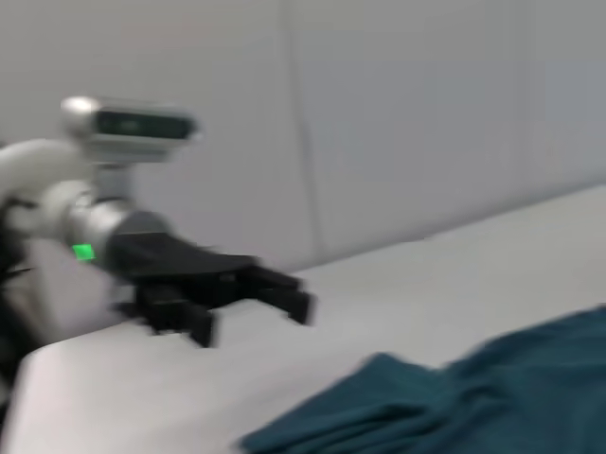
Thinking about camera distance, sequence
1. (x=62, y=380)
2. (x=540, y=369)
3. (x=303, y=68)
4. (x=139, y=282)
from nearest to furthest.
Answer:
(x=139, y=282) < (x=540, y=369) < (x=62, y=380) < (x=303, y=68)

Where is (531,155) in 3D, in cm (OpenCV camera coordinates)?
(38.7, -12.8, 100.4)

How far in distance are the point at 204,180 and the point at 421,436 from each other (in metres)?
0.511

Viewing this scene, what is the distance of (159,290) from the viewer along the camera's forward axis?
424mm

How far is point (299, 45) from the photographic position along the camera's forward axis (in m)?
0.827

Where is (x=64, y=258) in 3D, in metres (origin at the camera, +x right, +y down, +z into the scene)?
(-0.338, 0.041, 0.802)

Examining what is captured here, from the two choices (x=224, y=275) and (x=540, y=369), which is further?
(x=540, y=369)

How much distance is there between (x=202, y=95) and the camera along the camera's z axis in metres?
0.807

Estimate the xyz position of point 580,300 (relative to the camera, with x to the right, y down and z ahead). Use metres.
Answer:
(0.310, 0.081, 0.660)

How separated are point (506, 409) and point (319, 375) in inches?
7.64

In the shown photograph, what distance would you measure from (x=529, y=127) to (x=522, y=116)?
0.026 metres

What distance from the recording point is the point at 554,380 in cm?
51.7

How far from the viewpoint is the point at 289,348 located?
66.9 cm

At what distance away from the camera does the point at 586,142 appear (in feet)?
3.372

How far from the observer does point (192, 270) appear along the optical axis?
43.3 centimetres

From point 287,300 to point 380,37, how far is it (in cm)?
54.2

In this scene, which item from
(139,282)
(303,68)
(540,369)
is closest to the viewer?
(139,282)

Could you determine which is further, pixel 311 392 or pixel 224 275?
pixel 311 392

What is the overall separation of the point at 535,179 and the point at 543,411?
2.061 ft

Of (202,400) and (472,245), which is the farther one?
(472,245)

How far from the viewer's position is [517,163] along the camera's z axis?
100.1cm

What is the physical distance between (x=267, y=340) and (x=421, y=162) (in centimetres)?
42.2

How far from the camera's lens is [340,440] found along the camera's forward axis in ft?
1.649
